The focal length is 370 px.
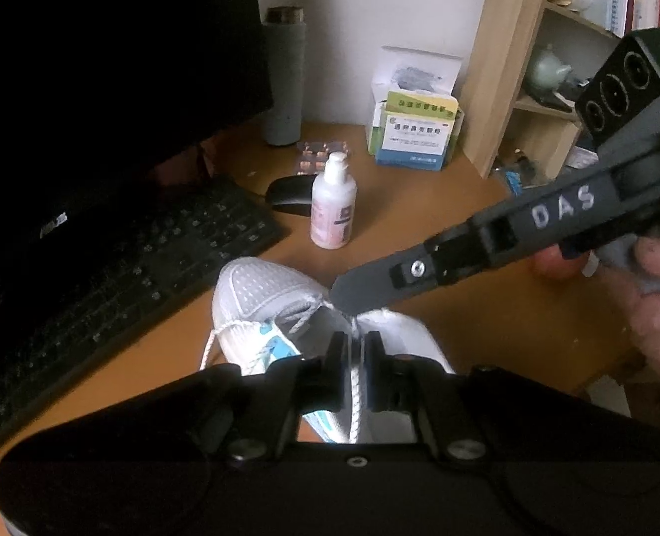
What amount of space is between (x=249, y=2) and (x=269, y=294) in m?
0.295

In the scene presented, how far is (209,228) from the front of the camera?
0.383 meters

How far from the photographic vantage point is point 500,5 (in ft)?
1.300

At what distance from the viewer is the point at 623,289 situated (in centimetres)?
12.5

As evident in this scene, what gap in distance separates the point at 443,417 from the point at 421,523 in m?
0.028

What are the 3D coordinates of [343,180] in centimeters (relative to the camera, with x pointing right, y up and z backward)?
(1.2, 8.4, -35.0)

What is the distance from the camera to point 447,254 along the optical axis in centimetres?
11.9

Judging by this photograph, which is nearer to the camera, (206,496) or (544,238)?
(206,496)

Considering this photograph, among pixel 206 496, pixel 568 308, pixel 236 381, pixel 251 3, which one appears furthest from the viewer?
pixel 568 308

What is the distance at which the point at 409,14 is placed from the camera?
1.552 feet

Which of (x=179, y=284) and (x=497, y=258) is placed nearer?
(x=497, y=258)

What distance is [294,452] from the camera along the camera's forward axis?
6.2cm

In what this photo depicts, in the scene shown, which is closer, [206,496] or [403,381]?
[206,496]

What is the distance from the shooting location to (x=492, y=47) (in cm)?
44.1

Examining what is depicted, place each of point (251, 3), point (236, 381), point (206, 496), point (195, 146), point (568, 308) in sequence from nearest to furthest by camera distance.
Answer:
point (206, 496), point (236, 381), point (251, 3), point (568, 308), point (195, 146)

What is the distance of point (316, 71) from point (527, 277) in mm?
444

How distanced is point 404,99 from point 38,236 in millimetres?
441

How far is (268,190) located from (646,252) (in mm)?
404

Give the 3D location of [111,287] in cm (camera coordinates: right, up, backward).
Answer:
(-21.4, -2.0, -31.9)

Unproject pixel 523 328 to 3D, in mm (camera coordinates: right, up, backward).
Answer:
(199, -65, -344)

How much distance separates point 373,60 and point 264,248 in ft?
1.205

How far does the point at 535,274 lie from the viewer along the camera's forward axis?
0.398 metres

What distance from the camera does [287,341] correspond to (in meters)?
0.235
